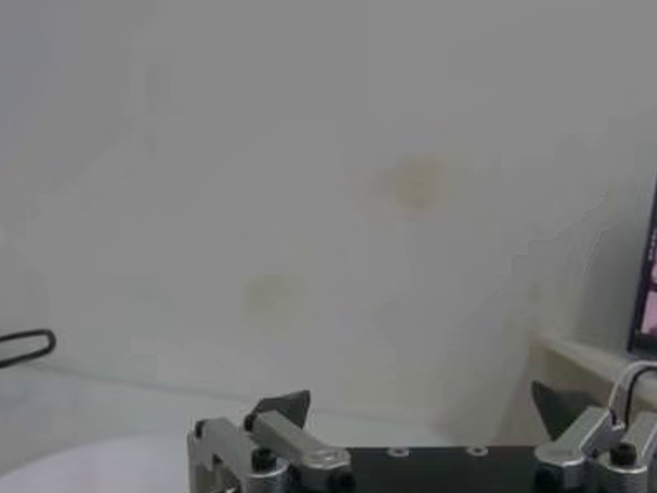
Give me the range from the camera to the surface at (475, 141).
73.2 cm

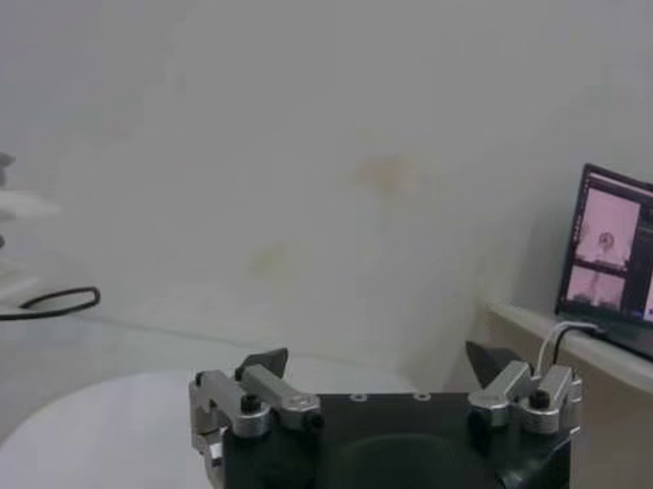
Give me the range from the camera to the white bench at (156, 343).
63.0 cm

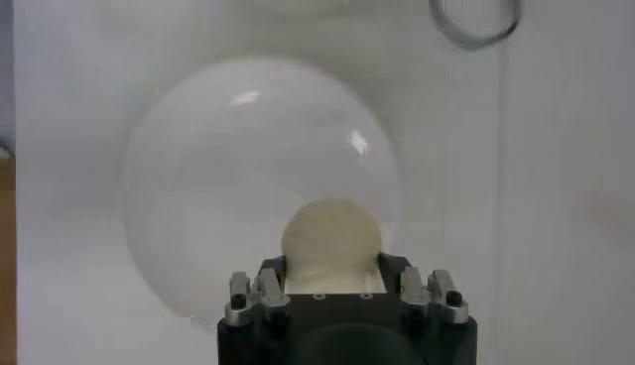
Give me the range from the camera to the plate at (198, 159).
35.4 cm

